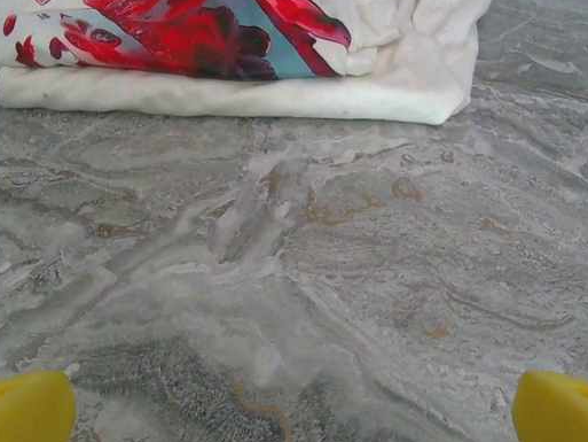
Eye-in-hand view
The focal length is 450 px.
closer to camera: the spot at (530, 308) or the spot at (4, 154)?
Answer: the spot at (530, 308)
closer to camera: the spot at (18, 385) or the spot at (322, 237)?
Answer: the spot at (18, 385)
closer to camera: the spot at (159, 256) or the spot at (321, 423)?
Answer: the spot at (321, 423)
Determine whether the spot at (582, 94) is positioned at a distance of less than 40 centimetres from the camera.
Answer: yes
